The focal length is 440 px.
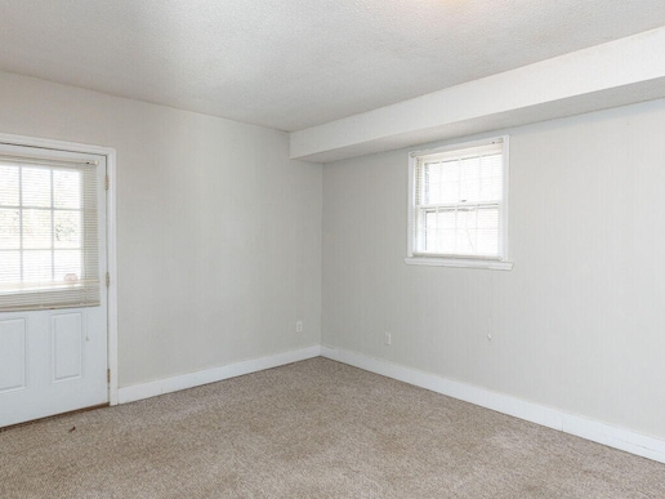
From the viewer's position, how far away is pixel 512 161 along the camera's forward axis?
3551 mm

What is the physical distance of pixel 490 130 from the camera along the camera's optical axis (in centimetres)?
366

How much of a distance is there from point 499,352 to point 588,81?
2.17m

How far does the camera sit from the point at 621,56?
2.50m

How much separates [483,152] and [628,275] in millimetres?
1513

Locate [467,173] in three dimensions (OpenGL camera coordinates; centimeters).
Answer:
(122, 69, -394)

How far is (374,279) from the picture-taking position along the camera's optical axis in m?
4.77

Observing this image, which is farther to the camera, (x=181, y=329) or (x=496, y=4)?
(x=181, y=329)

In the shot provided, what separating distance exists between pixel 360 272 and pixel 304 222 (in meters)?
0.91

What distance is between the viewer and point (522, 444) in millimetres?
3027

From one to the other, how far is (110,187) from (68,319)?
112 cm

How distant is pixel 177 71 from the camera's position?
10.7 ft

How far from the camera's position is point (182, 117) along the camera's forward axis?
4258 millimetres

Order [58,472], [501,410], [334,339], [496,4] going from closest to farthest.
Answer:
[496,4] → [58,472] → [501,410] → [334,339]

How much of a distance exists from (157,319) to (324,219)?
2148mm

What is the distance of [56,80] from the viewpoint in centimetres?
355

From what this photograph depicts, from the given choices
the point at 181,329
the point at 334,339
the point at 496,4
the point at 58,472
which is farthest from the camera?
the point at 334,339

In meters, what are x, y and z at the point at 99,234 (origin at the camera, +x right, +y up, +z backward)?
(-1.93, 0.13, -3.86)

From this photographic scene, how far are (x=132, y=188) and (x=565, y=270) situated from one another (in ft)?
12.0

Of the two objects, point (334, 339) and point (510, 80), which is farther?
point (334, 339)

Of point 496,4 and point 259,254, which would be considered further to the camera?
point 259,254

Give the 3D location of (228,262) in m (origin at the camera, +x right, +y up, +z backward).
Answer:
(-1.04, -0.13, -4.61)

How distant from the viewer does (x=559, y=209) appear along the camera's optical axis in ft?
10.7
